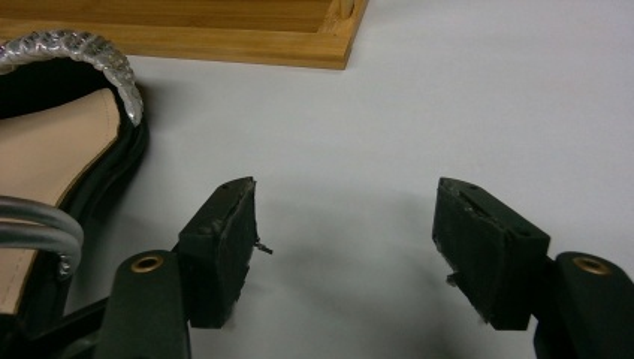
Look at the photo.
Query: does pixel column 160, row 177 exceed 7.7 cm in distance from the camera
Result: Yes.
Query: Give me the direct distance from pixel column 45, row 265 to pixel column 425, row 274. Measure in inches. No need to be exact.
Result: 5 in.
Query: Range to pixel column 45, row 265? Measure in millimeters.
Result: 85 mm.
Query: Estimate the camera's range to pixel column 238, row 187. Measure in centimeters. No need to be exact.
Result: 9 cm.
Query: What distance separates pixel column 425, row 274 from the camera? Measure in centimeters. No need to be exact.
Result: 12 cm.
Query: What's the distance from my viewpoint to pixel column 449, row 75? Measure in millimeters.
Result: 170 mm.
